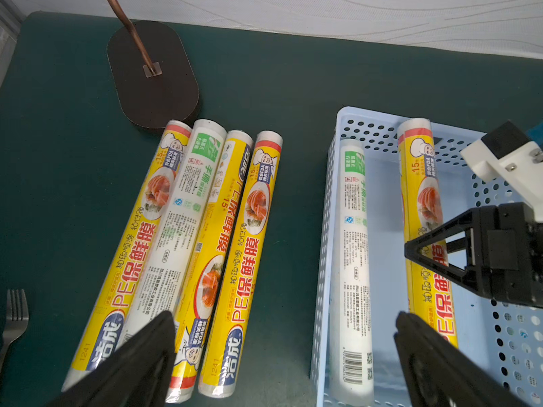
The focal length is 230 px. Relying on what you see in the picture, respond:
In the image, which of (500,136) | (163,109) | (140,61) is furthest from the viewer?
(140,61)

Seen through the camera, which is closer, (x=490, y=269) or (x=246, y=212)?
(x=490, y=269)

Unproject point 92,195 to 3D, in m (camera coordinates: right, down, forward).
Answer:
(-0.249, -0.011, 0.340)

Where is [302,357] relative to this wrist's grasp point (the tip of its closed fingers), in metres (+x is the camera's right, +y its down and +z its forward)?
(0.031, 0.129, 0.186)

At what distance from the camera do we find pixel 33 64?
406 mm

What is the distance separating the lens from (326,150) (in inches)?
14.43

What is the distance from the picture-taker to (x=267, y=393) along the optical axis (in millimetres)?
272

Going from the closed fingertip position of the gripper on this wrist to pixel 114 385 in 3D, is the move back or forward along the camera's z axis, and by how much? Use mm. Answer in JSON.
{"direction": "back", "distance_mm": 28}

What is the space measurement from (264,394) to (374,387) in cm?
13.2

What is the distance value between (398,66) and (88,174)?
560 millimetres

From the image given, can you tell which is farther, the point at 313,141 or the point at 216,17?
the point at 216,17

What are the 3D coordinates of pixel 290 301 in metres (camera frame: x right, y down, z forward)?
(0.026, 0.120, 0.301)

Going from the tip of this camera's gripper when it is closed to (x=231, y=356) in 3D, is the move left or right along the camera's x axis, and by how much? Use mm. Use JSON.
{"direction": "left", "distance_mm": 49}

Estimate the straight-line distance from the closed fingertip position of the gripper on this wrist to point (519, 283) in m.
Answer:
0.172

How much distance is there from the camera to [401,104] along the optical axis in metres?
0.397

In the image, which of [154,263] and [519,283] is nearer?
[519,283]

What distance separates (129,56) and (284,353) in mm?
486

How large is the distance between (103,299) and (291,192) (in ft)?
0.832

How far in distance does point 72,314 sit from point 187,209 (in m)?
0.180

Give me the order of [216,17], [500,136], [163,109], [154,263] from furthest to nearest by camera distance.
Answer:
[216,17]
[163,109]
[154,263]
[500,136]

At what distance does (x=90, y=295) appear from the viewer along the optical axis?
302 mm

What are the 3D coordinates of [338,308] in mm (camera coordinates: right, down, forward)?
(76, 111, 254)

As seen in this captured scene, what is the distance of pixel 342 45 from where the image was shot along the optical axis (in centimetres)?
43.7

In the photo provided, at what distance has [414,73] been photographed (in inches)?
16.47

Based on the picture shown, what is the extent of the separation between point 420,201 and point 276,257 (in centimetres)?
19.1

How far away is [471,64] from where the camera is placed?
428 millimetres

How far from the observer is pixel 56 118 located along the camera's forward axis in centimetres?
37.6
